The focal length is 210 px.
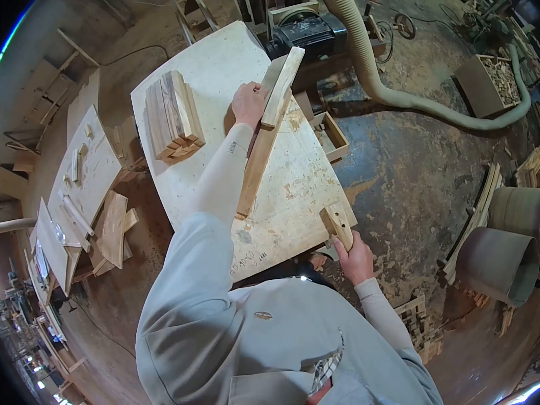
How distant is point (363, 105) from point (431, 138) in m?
0.692

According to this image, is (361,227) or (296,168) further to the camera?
(361,227)

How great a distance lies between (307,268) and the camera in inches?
55.09

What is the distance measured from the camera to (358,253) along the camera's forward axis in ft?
1.613

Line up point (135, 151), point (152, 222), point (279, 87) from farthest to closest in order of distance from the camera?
1. point (152, 222)
2. point (135, 151)
3. point (279, 87)

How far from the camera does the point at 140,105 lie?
1.974 ft

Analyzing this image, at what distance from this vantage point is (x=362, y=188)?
4.707 ft

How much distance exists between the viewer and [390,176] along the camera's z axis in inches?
54.78

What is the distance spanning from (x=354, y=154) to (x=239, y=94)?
1.189m

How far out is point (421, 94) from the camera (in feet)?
4.276

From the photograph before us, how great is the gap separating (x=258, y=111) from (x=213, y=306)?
0.423 m

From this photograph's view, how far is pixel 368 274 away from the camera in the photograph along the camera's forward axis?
18.92 inches

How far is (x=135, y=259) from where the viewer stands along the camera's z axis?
1.738 m

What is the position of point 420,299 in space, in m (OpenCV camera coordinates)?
(1.269, 0.838, 1.282)

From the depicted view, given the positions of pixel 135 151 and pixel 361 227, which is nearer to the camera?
pixel 135 151

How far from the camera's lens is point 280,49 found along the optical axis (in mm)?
614

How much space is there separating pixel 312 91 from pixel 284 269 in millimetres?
1178

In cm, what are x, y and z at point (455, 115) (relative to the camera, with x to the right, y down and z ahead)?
(175.8, -85.3, 125.8)

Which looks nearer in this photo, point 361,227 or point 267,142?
point 267,142

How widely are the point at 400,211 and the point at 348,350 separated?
1.484 m

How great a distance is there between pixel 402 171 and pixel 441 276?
1.087 meters

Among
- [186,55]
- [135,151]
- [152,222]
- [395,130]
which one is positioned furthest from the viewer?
[152,222]

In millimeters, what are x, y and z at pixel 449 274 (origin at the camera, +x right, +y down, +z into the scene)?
(1554, 637, 1227)
